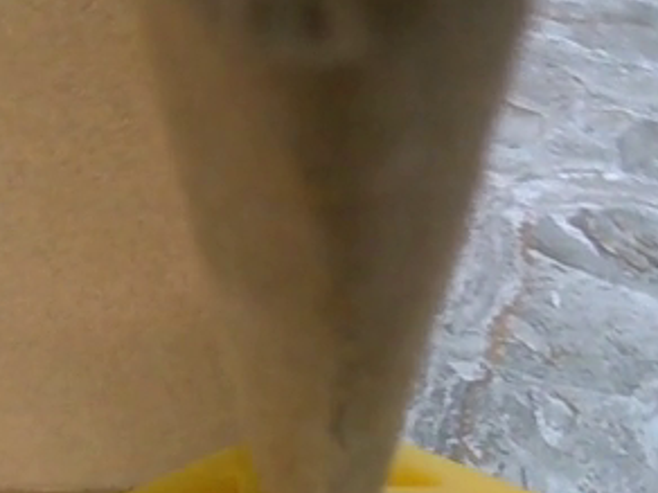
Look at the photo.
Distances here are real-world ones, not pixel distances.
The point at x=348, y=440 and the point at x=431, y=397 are 6.9 inches apart.
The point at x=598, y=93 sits 11.3 inches from the camera.
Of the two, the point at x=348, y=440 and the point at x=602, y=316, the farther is the point at x=602, y=316.
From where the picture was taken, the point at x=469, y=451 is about 9.0 inches away.
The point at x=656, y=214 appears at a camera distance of 10.5 inches.
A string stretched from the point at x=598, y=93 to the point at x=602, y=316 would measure 3.1 inches.
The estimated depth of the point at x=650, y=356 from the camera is 9.8 inches.
